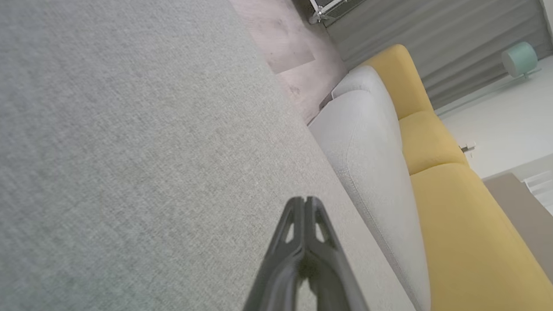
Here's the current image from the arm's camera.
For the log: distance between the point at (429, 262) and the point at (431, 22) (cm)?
They're about 302.5cm apart.

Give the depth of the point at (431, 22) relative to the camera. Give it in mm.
Estimated at 3065mm.

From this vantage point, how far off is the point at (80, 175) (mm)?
That's 125mm.

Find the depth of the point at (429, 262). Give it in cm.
About 94.9cm from the camera.

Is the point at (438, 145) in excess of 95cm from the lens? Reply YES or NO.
YES

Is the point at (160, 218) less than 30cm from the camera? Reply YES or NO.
YES

